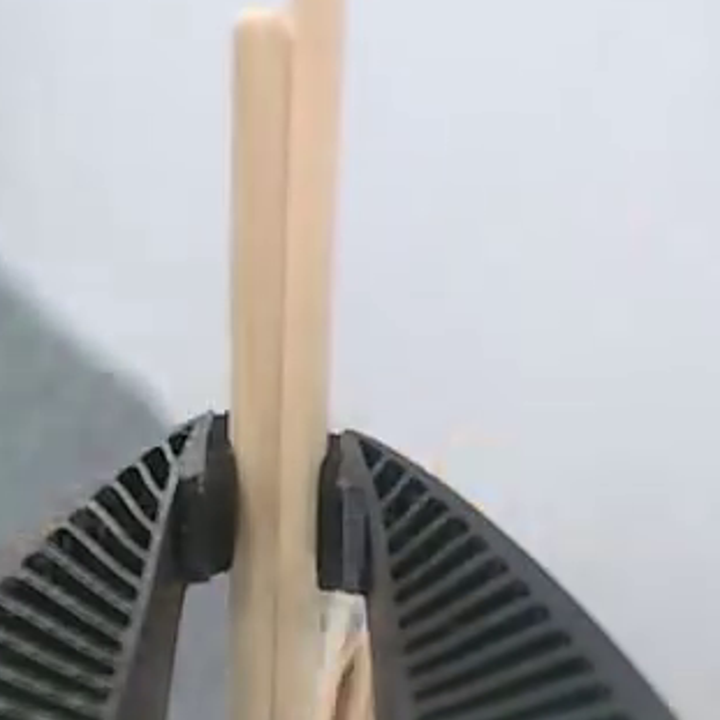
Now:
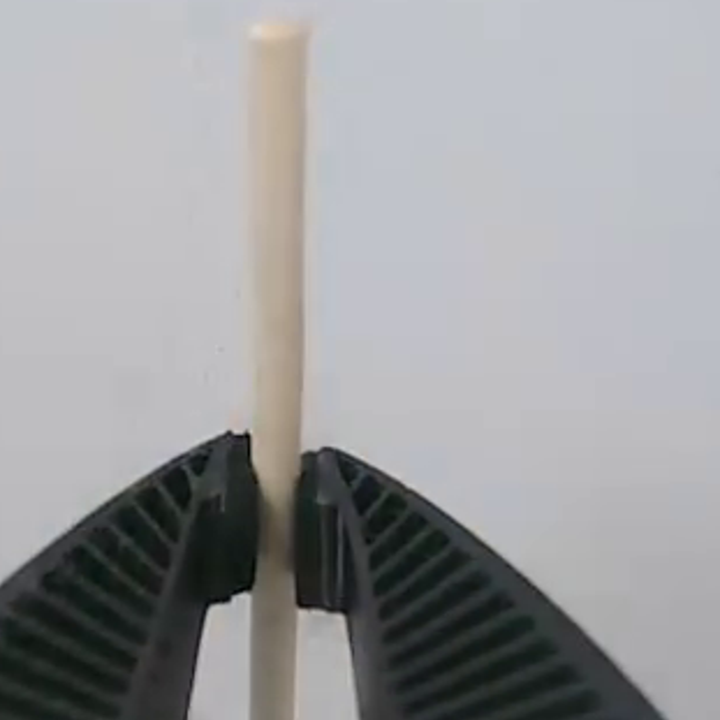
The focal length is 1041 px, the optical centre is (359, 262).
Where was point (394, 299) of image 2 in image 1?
[667, 311]
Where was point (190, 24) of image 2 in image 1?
[598, 38]
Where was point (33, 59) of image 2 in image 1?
[455, 18]
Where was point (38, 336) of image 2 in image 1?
[357, 229]
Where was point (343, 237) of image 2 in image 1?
[647, 247]
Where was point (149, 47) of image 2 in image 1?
[555, 44]
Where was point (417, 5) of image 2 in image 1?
out of view
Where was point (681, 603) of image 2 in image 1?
out of view
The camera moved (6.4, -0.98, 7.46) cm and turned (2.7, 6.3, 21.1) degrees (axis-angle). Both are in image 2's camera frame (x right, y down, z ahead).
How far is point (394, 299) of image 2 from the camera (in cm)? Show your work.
Same point in image 1: (667, 311)
Lens distortion: small
Corrected for the turn = (667, 311) rotated by (-2.7, -6.3, -21.1) degrees = (554, 266)
Disparity in x = 554 − 394 = 160 px
Pixels from centre = 554 − 359 = 195 px
Depth = (focal length × move right − pixels from centre × move ahead) ÷ disparity = (1041 × 6.4 − 195 × 7.46) ÷ 160 = (6662.4 − 1454.7) ÷ 160 = 5207.7 ÷ 160 = 32.5 cm
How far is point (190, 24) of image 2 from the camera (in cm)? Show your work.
Same point in image 1: (598, 38)
Lens distortion: small
Corrected for the turn = (598, 38) rotated by (-2.7, -6.3, -21.1) degrees = (396, 42)
Disparity in x = 396 − 190 = 206 px
Pixels from centre = 396 − 359 = 37 px
Depth = (focal length × move right − pixels from centre × move ahead) ÷ disparity = (1041 × 6.4 − 37 × 7.46) ÷ 206 = (6662.4 − 276.02) ÷ 206 = 6386.38 ÷ 206 = 31.0 cm
